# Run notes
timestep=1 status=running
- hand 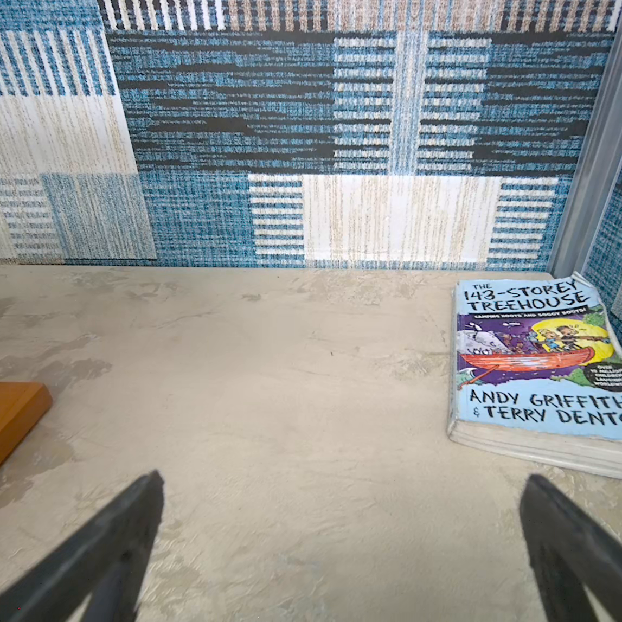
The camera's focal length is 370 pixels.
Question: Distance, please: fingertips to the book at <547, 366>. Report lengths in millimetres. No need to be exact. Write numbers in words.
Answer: two hundred fifty millimetres

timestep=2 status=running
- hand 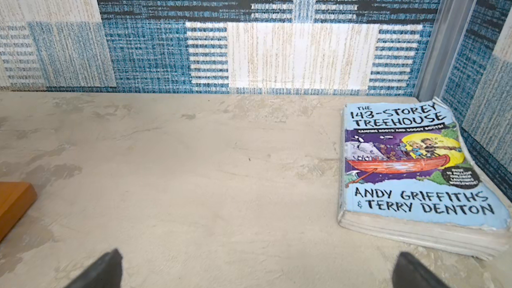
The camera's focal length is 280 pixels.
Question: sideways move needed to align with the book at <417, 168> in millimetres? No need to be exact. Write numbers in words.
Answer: right by one hundred sixty-three millimetres

